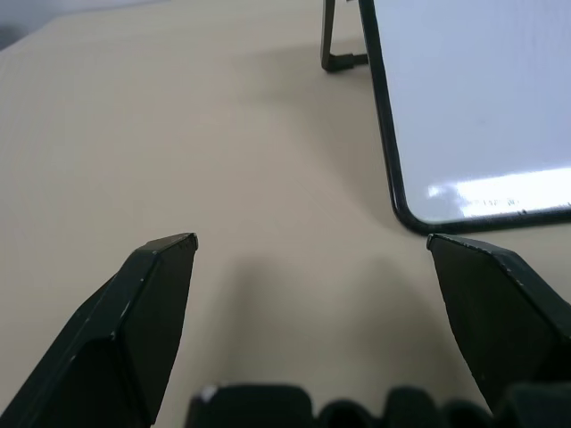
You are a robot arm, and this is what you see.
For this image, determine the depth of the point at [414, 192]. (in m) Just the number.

0.132

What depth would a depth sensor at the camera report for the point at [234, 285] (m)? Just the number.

0.122

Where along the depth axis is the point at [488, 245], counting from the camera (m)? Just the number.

0.082

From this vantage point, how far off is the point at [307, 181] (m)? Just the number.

0.161

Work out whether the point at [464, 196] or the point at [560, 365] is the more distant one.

point at [464, 196]

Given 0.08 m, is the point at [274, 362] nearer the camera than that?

no

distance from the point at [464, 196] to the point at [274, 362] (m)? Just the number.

0.090

